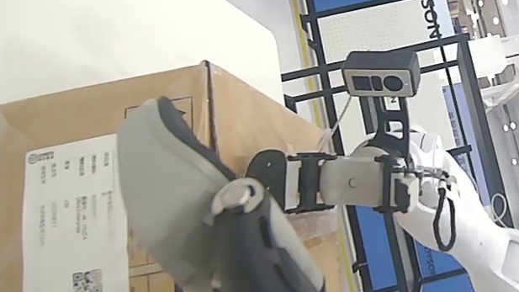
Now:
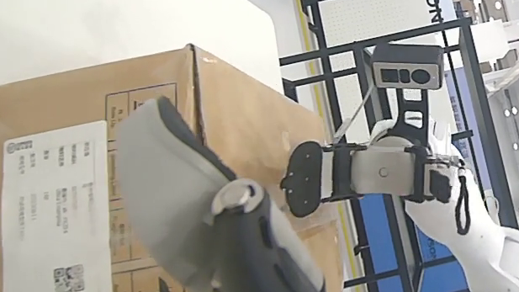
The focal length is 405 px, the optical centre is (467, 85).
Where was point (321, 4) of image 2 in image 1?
[320, 21]
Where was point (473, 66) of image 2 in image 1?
[471, 81]
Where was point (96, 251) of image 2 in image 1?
[114, 255]
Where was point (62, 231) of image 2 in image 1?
[81, 238]
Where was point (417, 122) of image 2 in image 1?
moved
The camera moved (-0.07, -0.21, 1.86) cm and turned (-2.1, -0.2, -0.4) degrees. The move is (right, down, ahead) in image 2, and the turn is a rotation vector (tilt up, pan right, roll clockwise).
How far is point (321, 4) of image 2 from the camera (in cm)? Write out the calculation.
Match in image 1: (320, 21)
Lens distortion: small
Without the rotation = (320, 21) rotated by (2.1, 0.2, 0.4) degrees = (321, 5)
Shift in y = 5 − 4 = 1 px, too small to triangulate
Estimated depth ≈ 328.1 cm
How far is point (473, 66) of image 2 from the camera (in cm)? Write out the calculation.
Match in image 1: (471, 81)
Lens distortion: small
Without the rotation = (471, 81) rotated by (2.1, 0.2, 0.4) degrees = (472, 66)
Shift in x = 472 − 473 = -1 px, too small to triangulate
Estimated depth ≈ 127.0 cm
